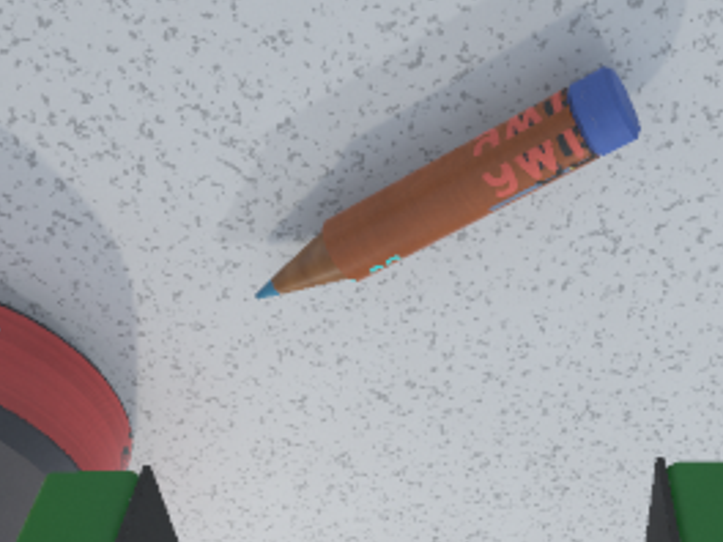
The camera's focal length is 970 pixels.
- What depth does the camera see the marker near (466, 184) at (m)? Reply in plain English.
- In this image, the depth of the marker near (466, 184) is roughly 0.185 m.
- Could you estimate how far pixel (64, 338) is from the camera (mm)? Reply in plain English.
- From where the picture was taken, pixel (64, 338) is about 239 mm away.
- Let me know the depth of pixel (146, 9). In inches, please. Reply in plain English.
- Pixel (146, 9) lies at roughly 7.4 in from the camera.
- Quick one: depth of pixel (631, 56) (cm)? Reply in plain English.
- Measured from the camera, pixel (631, 56) is 18.1 cm away.
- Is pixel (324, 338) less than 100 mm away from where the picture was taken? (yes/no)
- no
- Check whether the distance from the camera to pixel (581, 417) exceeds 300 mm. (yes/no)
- no
